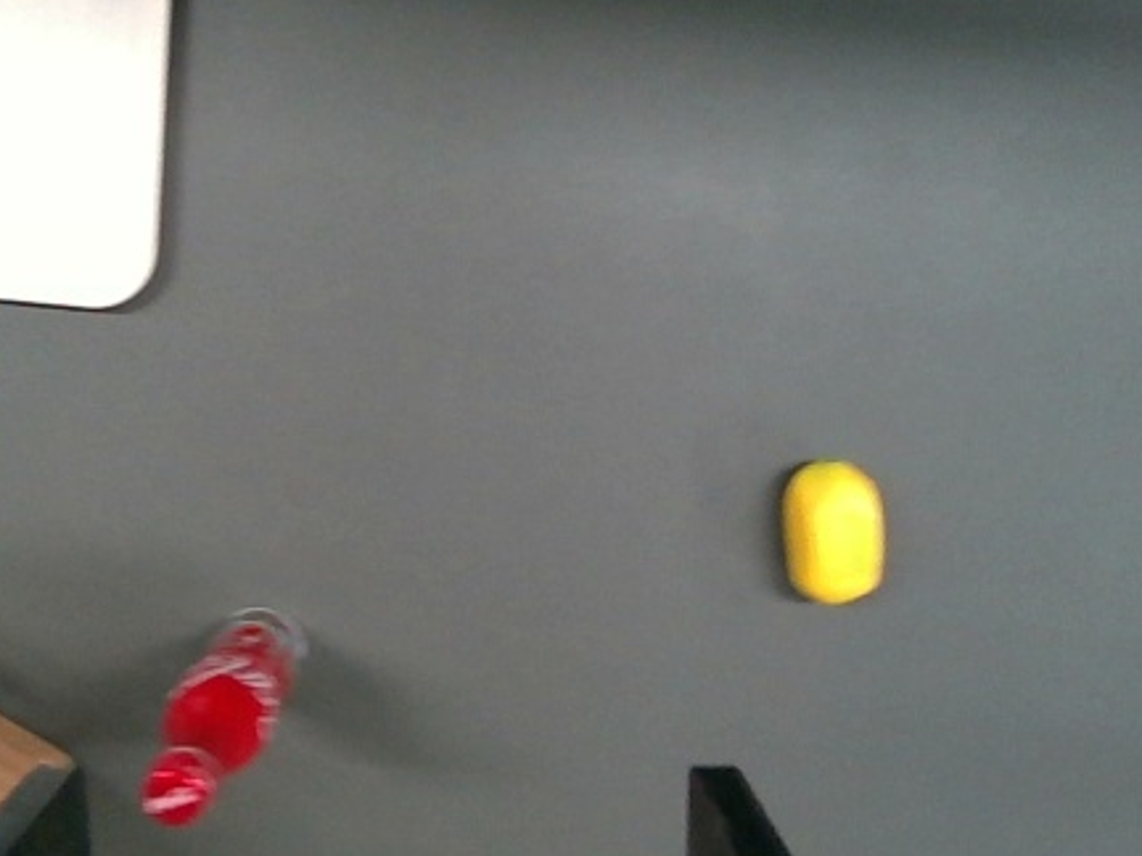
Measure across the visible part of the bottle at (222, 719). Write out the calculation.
True size ≈ 5.4 cm
Endpoints: (170, 693), (267, 741)
Size in pixels = √((267 - 170)² + (741 - 693)²) = 108 px
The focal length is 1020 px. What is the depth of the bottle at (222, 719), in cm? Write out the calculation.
Distance = focal length × true size / size in pixels = 1020 × 5.4 / 108 = 51.0 cm
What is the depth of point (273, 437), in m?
0.600
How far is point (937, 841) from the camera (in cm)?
63.3
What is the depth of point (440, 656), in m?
0.618
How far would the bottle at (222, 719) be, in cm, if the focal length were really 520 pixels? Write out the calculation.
Distance = focal length × true size / size in pixels = 520 × 5.4 / 108 = 26.0 cm
